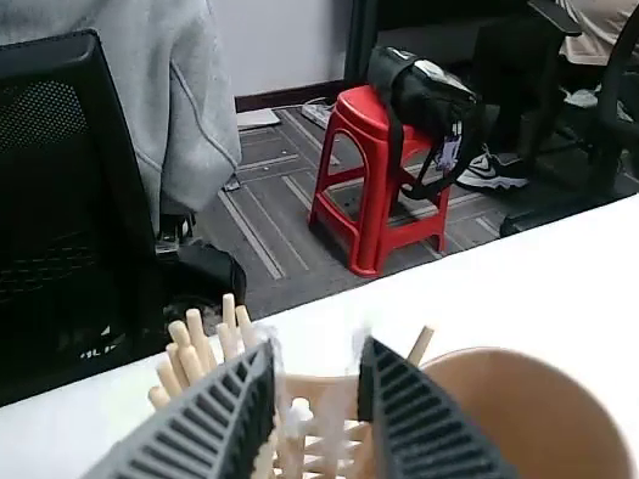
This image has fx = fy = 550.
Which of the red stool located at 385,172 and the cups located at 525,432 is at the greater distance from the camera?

The red stool

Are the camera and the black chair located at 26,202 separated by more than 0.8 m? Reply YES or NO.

NO

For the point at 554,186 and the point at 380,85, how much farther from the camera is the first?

0.489 m

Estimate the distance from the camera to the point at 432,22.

2.010 m

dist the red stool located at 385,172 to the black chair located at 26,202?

0.868 m

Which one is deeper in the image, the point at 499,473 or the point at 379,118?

The point at 379,118

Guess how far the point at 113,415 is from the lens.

0.342 m

